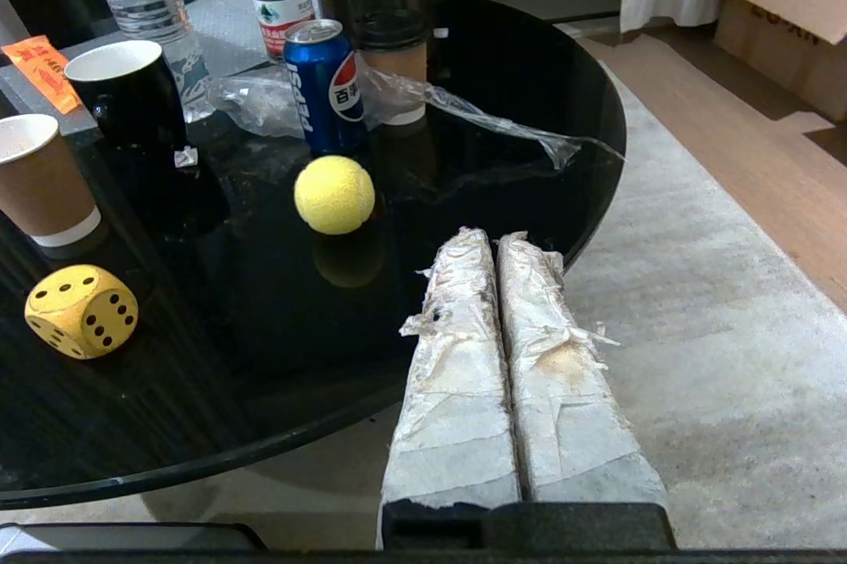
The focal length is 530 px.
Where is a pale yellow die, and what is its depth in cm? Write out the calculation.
Pixel: (82, 310)
Edge pixels: (48, 276), (119, 347)
Size in the image = sqrt((119 - 48)**2 + (347 - 276)**2) = 100 px
Physical size ~ 6.8 cm
Depth = focal length * physical size / size in the image = 530 * 6.8 / 100 = 36.0 cm
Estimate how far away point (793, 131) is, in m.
1.31
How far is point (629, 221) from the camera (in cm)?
107.6
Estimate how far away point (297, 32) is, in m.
0.49
